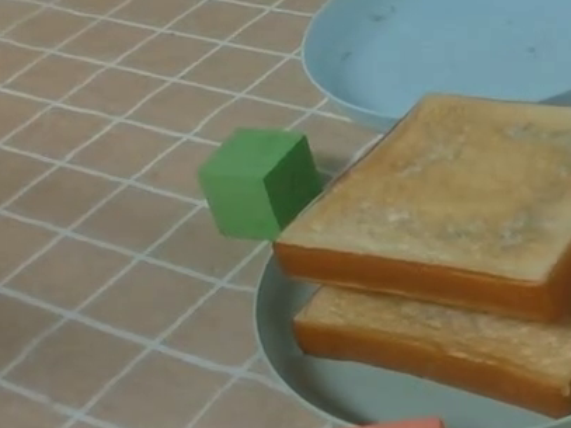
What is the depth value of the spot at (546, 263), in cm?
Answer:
41.7
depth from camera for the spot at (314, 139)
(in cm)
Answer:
61.4
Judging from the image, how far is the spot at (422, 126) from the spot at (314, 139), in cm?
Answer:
10.2
